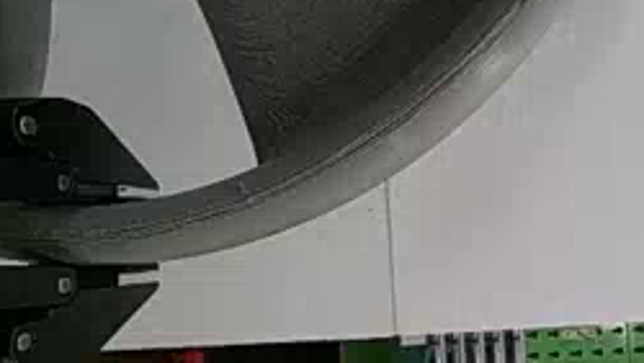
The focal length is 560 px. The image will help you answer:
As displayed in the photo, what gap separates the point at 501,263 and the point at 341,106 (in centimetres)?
33.4

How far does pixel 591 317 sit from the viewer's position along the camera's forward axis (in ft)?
1.377

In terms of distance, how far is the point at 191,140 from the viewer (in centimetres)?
47.3

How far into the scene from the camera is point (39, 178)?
122 mm

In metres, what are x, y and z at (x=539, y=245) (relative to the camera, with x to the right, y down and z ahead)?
(0.175, 0.051, 0.428)

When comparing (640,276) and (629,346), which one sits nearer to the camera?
(640,276)

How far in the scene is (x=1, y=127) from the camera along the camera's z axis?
4.72 inches

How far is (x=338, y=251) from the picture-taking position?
1.482ft

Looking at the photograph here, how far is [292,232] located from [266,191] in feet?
1.123

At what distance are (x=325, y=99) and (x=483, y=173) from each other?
1.056ft

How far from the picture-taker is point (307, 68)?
143 mm

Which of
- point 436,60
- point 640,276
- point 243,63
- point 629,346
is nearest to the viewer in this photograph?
point 436,60

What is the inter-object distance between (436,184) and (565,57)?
0.141 metres

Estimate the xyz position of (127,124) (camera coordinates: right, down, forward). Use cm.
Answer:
(-15.8, -4.5, 48.2)

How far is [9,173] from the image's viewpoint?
11.6 centimetres

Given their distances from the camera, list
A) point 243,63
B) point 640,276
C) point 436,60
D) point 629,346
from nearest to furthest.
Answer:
point 436,60 < point 243,63 < point 640,276 < point 629,346

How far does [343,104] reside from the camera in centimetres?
14.0

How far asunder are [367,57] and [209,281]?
1.184ft

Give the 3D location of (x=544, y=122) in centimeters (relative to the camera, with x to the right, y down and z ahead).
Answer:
(17.7, -4.7, 43.1)

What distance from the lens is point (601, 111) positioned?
0.424m

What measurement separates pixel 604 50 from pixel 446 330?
255 mm

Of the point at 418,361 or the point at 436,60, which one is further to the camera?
the point at 418,361
